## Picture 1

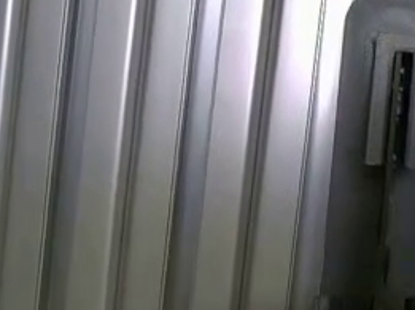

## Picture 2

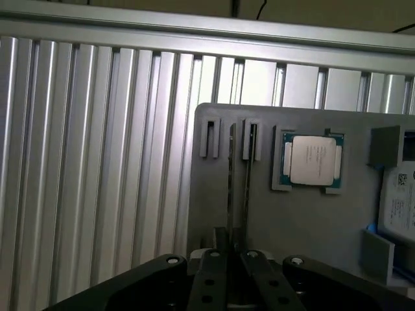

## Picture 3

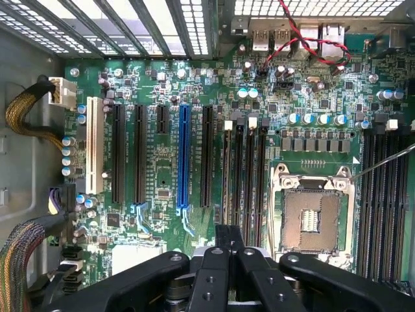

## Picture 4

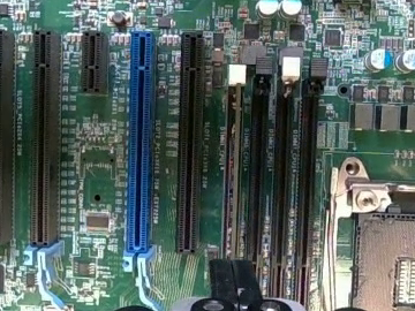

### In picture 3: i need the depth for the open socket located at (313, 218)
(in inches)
9.1 inches.

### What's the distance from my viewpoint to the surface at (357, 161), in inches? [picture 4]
7.5 inches.

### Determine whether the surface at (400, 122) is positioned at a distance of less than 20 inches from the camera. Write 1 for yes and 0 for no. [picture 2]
1

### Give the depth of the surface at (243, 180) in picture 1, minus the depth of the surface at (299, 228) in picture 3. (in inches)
-1.3 inches.

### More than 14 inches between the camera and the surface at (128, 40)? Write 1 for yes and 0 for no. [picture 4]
0

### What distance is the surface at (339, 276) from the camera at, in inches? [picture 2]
3.5 inches.

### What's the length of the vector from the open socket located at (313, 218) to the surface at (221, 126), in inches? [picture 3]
4.6 inches.

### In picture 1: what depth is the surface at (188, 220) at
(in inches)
8.0 inches.

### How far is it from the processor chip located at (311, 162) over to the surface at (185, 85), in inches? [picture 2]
5.3 inches.

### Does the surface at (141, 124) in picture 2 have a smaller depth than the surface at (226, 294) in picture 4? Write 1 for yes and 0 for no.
0

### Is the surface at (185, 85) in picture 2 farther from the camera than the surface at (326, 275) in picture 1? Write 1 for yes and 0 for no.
1

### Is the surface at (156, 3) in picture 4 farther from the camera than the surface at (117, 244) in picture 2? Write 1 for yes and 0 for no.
0

